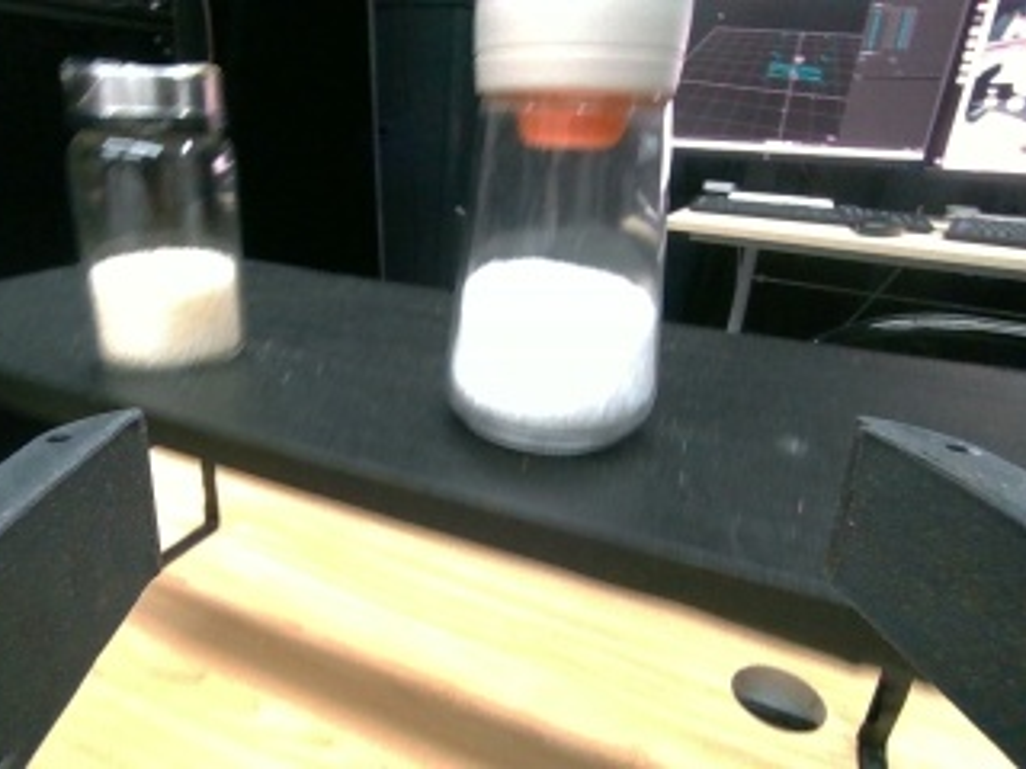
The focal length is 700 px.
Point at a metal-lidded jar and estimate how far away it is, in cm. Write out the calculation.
Position in the image: (155, 219)
Endpoints: (145, 67), (164, 367)
Span in the image = √((164 - 145)² + (367 - 67)²) = 301 px
True span ≈ 10.0 cm
Distance = focal length × true span / span in the image = 700 × 10.0 / 301 = 23.3 cm
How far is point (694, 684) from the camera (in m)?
0.329
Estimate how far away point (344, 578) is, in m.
0.403
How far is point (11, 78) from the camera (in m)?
1.180
